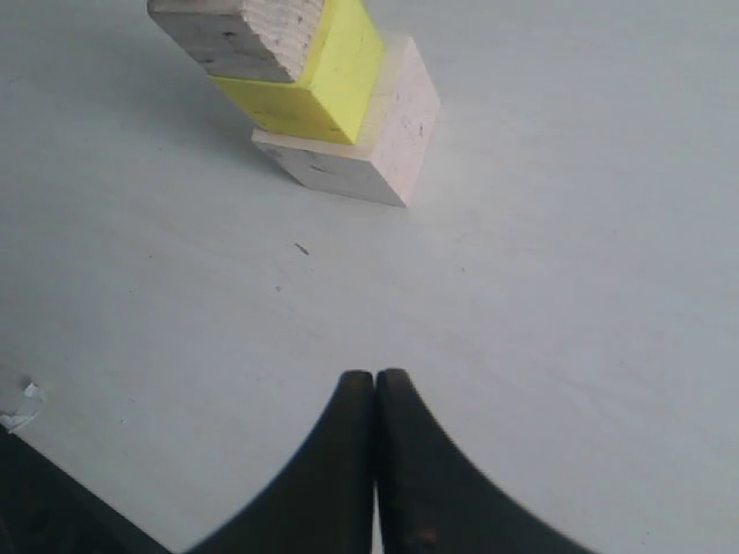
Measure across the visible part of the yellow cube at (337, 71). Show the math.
True size: about 8.1 cm
Edge pixels: (259, 124), (381, 43)
Size in pixels = sqrt((381 - 259)^2 + (124 - 43)^2) = 146 px
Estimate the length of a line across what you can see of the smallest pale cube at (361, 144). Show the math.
True size: about 10.7 cm
Edge pixels: (306, 186), (434, 91)
Size in pixels = sqrt((434 - 306)^2 + (186 - 91)^2) = 159 px
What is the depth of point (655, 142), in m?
0.336
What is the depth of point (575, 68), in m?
0.364
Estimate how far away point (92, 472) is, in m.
0.413
